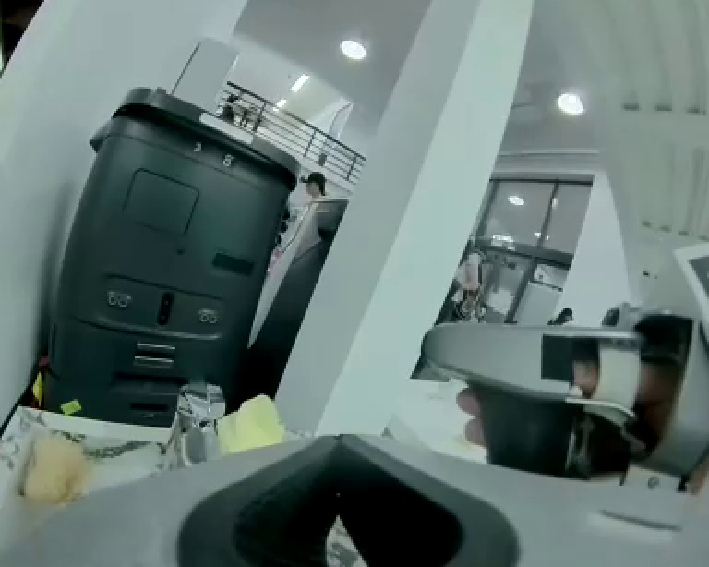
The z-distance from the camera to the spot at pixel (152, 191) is 536 mm.
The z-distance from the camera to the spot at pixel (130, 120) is 480 mm.
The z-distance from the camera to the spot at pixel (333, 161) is 5357 mm.
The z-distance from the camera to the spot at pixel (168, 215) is 570 mm.
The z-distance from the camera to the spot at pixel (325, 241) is 998 mm.
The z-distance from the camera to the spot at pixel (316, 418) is 558 mm.
